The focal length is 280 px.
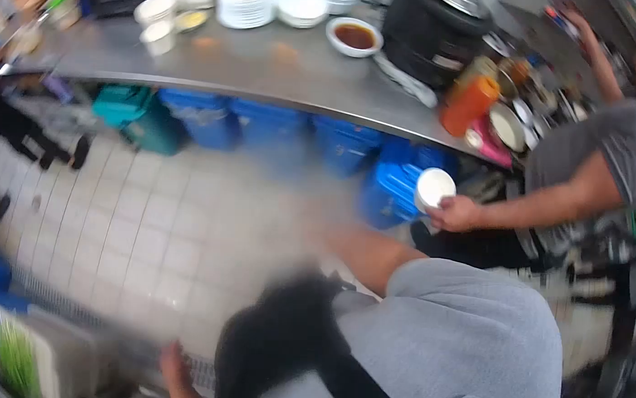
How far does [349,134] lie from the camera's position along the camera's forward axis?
1.062 meters

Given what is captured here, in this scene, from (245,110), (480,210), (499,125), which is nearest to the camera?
(480,210)

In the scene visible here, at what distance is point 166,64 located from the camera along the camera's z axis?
781 millimetres

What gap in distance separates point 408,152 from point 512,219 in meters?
0.594

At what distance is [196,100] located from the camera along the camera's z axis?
940mm

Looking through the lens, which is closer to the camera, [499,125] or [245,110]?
[499,125]

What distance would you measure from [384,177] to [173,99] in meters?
0.855

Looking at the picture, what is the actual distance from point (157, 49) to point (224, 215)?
900 mm

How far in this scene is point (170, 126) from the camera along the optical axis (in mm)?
1167

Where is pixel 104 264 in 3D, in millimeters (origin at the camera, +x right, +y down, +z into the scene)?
(-1164, 383, 1186)

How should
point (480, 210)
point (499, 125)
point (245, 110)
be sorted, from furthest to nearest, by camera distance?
1. point (245, 110)
2. point (499, 125)
3. point (480, 210)

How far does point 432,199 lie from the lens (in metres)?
0.692

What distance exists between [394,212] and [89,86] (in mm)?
1371

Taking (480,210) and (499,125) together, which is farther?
(499,125)

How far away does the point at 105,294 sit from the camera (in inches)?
45.05

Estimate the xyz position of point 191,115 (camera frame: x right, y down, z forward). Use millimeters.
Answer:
(-529, -354, 1057)

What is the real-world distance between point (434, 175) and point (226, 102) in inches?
30.14

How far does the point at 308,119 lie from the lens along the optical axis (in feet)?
3.361

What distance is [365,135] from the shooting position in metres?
1.068

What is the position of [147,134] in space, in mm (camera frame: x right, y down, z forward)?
(-845, -327, 1189)

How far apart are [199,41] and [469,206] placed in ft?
3.168

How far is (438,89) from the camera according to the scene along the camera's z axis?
0.776 metres
